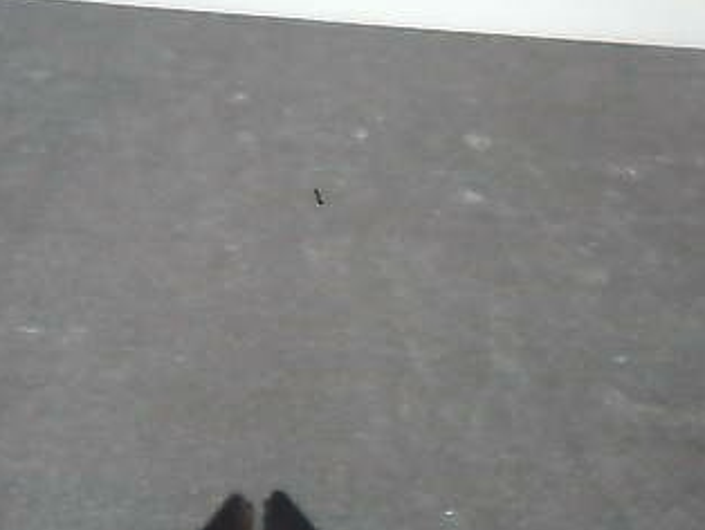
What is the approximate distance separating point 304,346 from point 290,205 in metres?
0.113

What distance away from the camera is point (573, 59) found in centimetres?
71.2

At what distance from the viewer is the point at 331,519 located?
11.80 inches

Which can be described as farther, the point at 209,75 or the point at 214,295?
the point at 209,75

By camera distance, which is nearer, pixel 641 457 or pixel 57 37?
pixel 641 457

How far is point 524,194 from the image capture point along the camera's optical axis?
1.686 feet

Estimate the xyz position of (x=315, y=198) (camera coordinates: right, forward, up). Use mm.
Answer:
(-18, 483, 31)

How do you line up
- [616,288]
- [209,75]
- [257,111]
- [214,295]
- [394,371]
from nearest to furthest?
[394,371] → [214,295] → [616,288] → [257,111] → [209,75]

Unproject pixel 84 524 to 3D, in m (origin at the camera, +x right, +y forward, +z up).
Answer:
(-0.076, 0.285, -0.074)

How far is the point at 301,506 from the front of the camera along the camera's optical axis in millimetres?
304

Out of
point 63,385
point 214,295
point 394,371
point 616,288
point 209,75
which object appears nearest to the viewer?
point 63,385

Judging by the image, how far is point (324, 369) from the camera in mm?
365

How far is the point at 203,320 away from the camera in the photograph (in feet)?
1.252

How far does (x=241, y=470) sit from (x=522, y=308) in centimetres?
15.4

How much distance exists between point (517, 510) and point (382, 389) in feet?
0.218

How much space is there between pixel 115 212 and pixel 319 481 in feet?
0.608

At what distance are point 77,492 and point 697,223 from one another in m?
0.338

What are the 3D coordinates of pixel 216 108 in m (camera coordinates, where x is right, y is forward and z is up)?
(-0.075, 0.562, 0.087)

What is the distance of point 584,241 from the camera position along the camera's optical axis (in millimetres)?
478

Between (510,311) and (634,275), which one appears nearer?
(510,311)

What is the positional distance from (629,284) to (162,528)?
24.6cm

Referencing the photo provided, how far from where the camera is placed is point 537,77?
671mm

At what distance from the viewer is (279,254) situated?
16.98 inches
